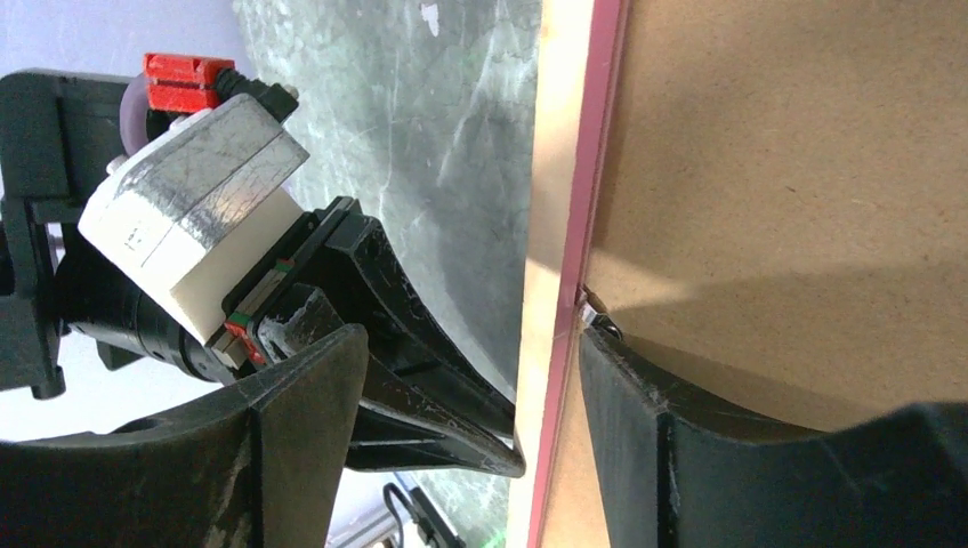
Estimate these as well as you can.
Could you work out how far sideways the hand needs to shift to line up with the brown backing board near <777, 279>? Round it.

6 cm right

